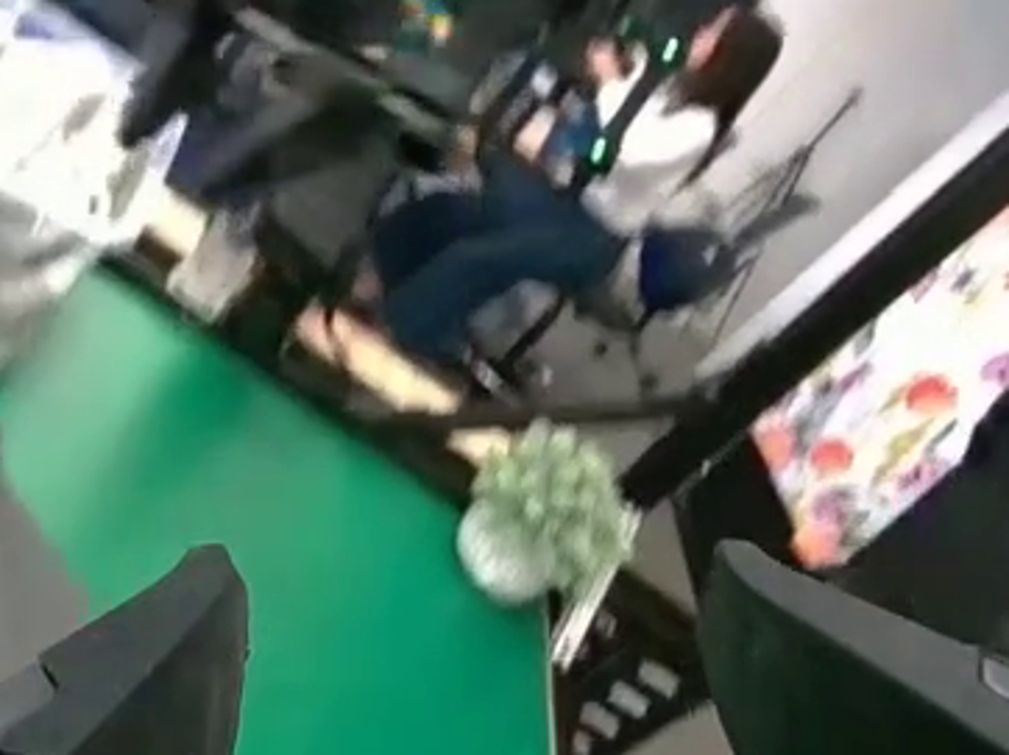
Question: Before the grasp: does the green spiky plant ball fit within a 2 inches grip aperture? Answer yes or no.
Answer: no

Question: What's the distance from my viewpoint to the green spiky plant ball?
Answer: 33.0 inches

